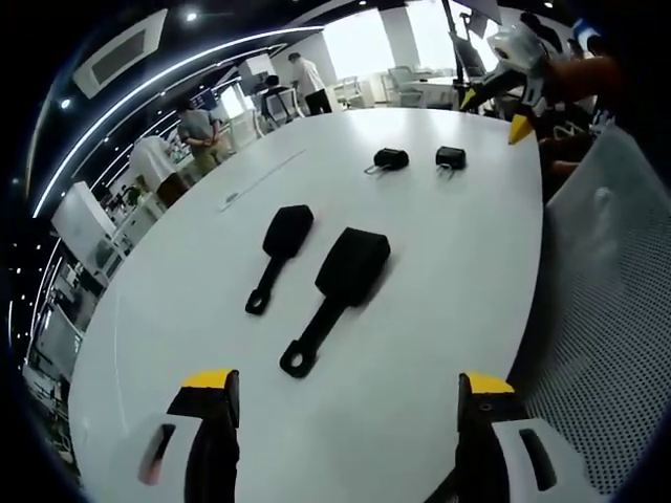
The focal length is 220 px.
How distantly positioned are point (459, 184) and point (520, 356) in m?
0.257

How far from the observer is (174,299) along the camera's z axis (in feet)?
1.041

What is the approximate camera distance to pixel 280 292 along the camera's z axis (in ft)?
0.842

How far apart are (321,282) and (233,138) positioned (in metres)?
3.136

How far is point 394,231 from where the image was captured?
26.8cm

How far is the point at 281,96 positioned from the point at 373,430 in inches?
141.94

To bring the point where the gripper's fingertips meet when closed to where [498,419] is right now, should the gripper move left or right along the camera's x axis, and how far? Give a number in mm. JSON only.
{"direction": "right", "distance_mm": 56}

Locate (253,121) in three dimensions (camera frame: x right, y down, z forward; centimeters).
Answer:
(-130.0, -207.8, 245.6)

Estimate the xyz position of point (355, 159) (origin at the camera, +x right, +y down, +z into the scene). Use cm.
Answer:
(2.3, -22.5, 42.6)

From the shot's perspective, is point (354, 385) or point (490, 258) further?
point (490, 258)

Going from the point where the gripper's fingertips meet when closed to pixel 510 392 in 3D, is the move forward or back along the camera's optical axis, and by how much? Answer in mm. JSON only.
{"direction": "back", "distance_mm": 48}

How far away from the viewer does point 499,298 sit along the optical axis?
17.7 cm

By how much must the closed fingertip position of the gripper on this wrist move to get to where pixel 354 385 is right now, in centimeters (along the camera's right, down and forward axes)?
(0.5, 4.2, 5.5)

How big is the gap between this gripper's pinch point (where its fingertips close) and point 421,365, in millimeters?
83

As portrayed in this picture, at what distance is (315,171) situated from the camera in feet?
1.444

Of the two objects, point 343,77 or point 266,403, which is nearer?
point 266,403

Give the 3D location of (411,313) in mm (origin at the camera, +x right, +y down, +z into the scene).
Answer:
(62, 43, 197)

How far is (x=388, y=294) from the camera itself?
0.217 meters

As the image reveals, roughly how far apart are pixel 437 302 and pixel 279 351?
6.47 inches

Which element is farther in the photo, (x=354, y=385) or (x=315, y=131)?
(x=315, y=131)

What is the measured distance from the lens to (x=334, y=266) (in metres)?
0.219

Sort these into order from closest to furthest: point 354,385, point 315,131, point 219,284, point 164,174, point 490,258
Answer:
point 354,385 < point 490,258 < point 219,284 < point 315,131 < point 164,174

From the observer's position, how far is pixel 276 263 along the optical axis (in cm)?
27.6

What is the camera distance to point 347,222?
300 mm

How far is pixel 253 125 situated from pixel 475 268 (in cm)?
334.8

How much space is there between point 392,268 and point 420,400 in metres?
0.137

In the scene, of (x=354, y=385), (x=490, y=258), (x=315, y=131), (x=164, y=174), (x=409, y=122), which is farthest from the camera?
(x=164, y=174)
